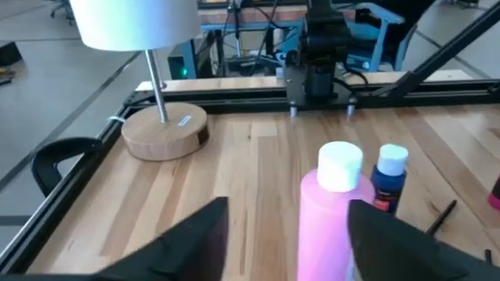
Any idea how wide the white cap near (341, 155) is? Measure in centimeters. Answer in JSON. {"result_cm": 2.6}
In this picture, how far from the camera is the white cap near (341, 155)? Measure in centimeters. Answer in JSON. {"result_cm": 19.4}
